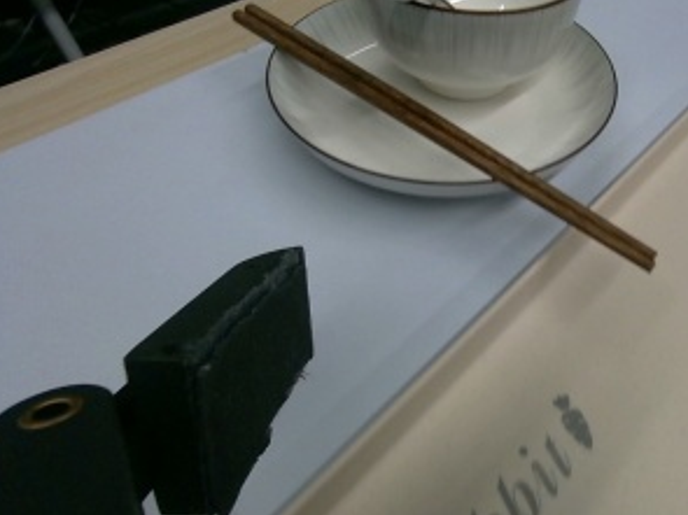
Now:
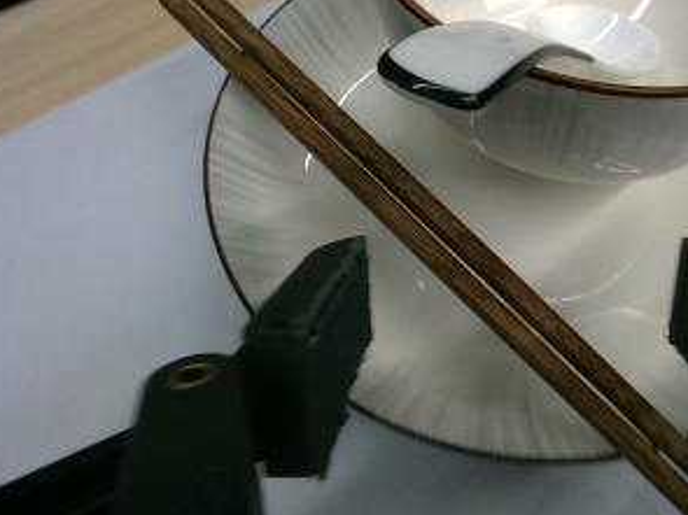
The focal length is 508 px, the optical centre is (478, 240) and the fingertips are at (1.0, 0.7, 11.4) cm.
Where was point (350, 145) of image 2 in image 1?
[347, 70]
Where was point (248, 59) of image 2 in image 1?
[285, 38]
